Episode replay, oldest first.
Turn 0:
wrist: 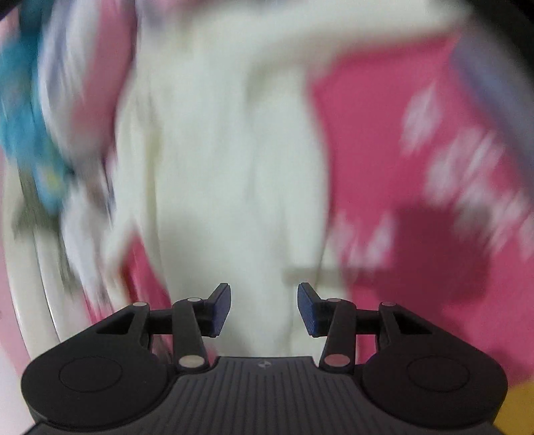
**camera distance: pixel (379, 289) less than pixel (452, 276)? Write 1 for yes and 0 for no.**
0

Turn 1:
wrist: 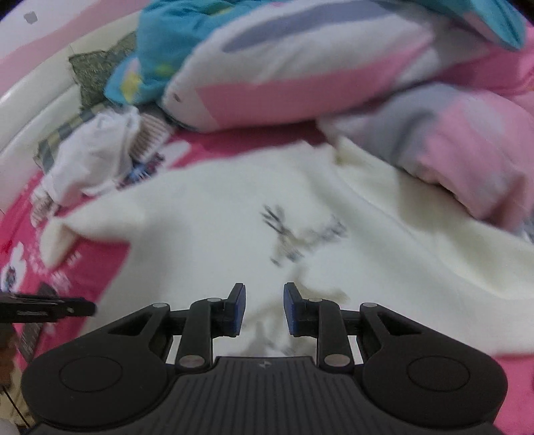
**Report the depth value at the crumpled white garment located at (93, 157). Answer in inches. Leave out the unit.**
16.2

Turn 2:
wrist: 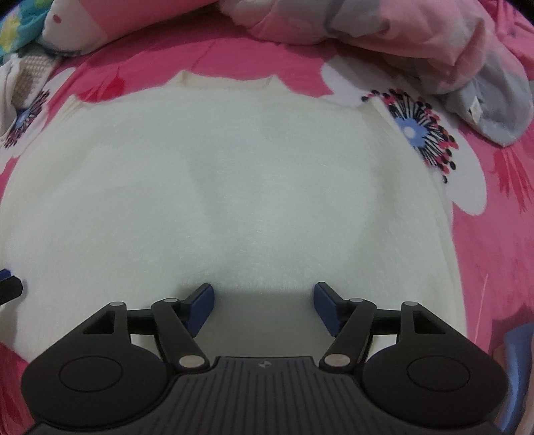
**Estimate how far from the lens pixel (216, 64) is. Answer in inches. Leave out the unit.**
9.8

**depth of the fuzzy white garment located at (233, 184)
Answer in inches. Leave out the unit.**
7.0

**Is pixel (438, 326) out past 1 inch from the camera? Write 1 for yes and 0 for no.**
1

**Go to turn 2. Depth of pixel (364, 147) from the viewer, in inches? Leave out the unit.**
7.1

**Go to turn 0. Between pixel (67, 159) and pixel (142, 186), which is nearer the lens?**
pixel (142, 186)

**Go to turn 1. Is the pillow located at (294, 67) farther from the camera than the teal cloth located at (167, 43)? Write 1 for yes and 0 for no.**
0

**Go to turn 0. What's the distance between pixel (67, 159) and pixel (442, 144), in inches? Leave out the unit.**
29.7

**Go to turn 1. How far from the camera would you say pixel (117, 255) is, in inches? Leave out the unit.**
13.5

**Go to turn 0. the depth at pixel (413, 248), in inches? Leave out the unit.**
7.8

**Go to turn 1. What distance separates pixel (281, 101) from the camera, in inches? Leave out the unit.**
12.9

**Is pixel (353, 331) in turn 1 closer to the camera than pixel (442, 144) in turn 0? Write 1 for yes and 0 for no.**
1

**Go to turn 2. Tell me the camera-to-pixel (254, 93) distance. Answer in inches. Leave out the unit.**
8.1

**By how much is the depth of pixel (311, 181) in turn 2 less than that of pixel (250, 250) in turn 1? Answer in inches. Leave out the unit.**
4.8

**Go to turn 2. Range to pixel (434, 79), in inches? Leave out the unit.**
8.1

